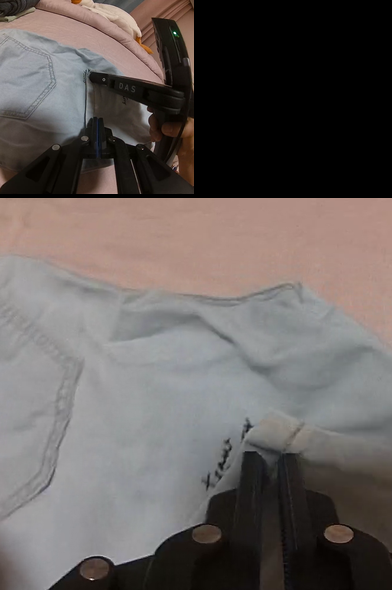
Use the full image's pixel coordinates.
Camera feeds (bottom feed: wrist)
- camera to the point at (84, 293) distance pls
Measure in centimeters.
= 21.3
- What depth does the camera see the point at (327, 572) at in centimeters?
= 6.7
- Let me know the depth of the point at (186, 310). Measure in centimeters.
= 18.1
